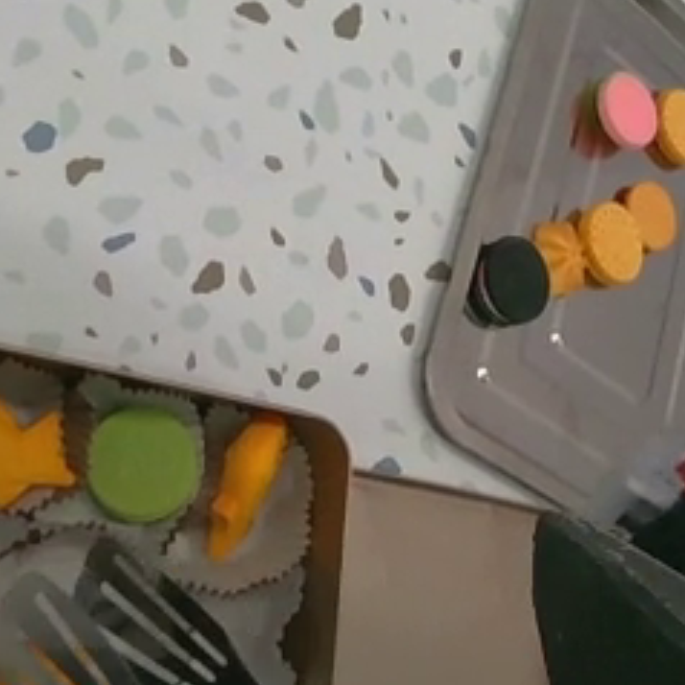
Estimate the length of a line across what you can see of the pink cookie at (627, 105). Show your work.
Actual size ≈ 4.6 cm
Opposite edges: (627, 73), (627, 148)
Apparent size = 148 − 73 = 75 px
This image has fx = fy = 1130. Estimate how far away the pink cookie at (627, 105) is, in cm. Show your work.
Depth = focal length × actual size / apparent size = 1130 × 4.6 / 75 = 69.3 cm
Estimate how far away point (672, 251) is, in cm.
69.1
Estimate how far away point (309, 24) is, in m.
0.55
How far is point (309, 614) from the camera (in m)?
0.46
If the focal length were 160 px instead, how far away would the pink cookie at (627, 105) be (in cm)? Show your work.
Depth = focal length × actual size / apparent size = 160 × 4.6 / 75 = 9.8 cm
